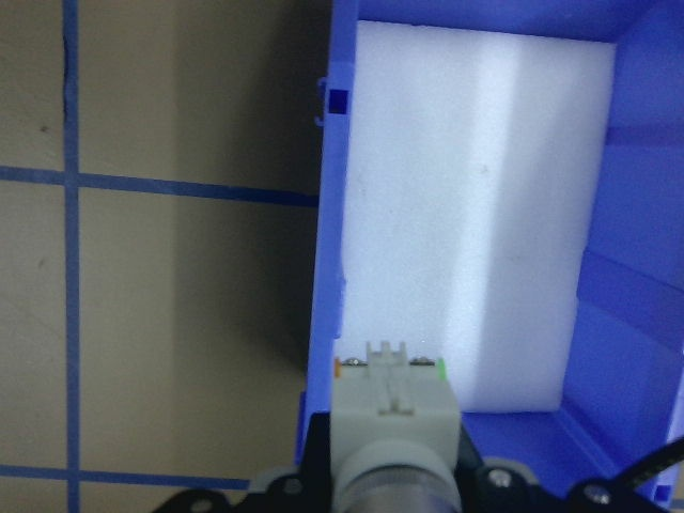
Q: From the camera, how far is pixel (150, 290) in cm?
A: 36.8
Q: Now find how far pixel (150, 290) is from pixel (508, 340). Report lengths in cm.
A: 27.5
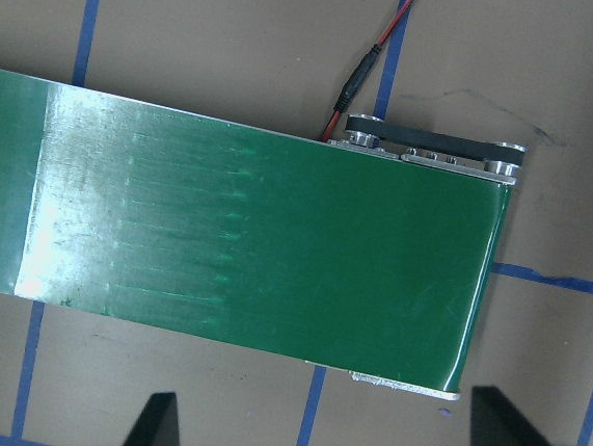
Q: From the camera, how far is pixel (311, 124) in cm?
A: 38.6
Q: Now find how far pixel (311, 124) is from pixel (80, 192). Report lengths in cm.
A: 18.0
